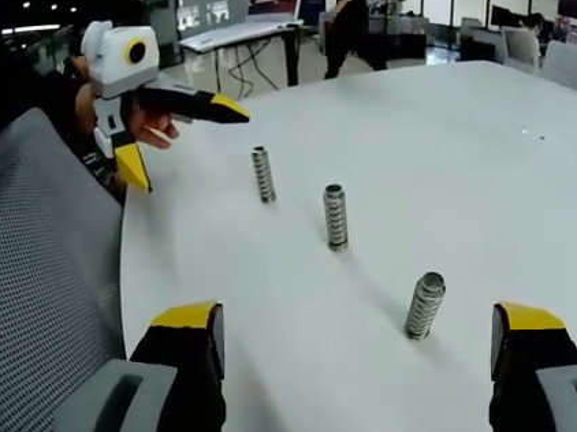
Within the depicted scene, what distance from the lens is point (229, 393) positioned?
15.4 cm

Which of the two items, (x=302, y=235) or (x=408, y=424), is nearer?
(x=408, y=424)

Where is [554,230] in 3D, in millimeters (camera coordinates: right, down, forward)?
(251, 23, 191)

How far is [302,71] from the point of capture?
3.363 metres

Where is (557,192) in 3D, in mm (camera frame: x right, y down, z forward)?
(309, -18, 228)

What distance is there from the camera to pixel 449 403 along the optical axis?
0.396 ft

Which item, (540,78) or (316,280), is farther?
(540,78)

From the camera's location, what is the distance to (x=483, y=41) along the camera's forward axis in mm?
2952

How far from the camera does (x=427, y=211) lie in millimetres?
251

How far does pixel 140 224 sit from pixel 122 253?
0.045m

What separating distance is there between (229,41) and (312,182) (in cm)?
41.2

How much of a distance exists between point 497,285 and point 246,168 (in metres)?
0.305

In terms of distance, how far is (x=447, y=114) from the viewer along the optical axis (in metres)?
0.430

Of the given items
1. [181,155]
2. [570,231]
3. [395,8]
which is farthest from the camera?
[395,8]

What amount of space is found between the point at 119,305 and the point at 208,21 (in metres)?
5.694

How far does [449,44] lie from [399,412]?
212.55 inches

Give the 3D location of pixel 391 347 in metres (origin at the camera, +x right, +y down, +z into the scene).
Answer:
(0.060, 0.085, 0.160)

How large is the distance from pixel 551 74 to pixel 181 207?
1241mm

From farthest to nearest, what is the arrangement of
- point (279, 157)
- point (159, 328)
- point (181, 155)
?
point (181, 155) → point (279, 157) → point (159, 328)

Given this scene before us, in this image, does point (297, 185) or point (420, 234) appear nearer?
point (420, 234)

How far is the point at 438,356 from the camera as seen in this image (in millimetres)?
147

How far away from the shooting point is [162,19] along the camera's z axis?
4231 millimetres

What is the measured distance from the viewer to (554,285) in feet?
0.496
